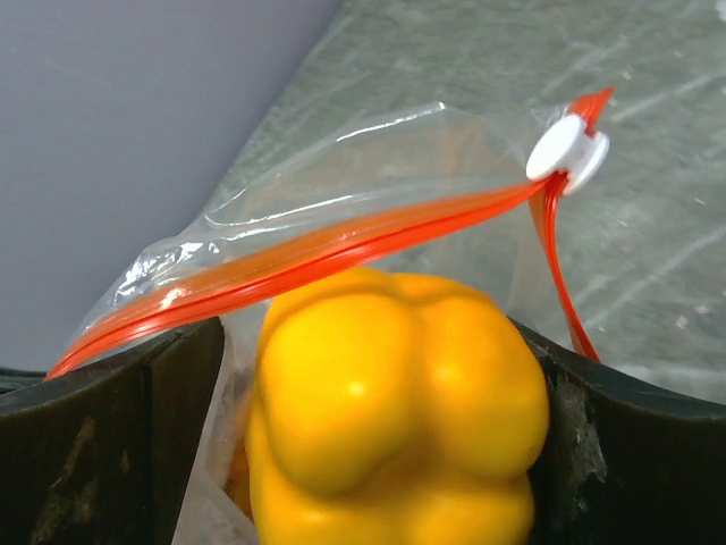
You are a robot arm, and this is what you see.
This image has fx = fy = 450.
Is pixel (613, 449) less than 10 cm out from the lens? Yep.
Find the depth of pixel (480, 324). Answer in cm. About 9 cm.
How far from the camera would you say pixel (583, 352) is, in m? About 0.19 m.
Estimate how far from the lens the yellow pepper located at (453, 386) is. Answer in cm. About 8 cm.
